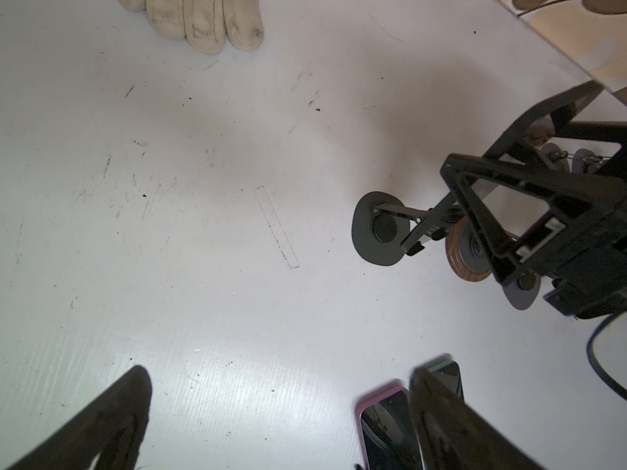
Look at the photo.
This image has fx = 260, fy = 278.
To point right at the white work glove, I need to shift 70 millimetres to the left and 144 millimetres up.
In this image, the depth of the white work glove is roughly 244 millimetres.
